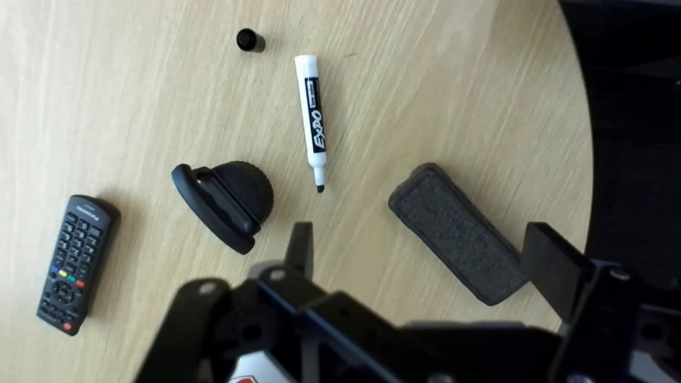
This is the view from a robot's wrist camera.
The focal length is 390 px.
What's the depth of the spot at pixel (x=276, y=334) in this frame? Reply in plain English. I'd say 11.6 centimeters.
Report the depth value at the spot at pixel (x=533, y=81). Reply in plain English. Close to 31.2 centimeters.
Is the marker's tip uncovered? Yes, the marker's dark tip is exposed.
how much further is the spot at pixel (x=3, y=107) than the spot at pixel (x=383, y=27) from the cam
Reply in plain English. Something like 9.1 centimeters.
Which is nearer to us in this shot, the spot at pixel (x=157, y=319) or the desk seen at (x=479, y=106)? Reply in plain English. That would be the desk seen at (x=479, y=106).
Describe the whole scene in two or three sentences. Several objects are spread out on a light wood-grain table with a curved edge: a black remote control, a black object with a rounded body and a curved handle-like part, an uncapped Expo marker with a small black cap nearby, and a dark rectangular block resembling an eraser. Black gripper parts show along the bottom of the view, and the area beyond the table's edge on the right is dark.
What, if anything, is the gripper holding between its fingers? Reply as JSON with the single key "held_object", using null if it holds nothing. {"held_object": null}
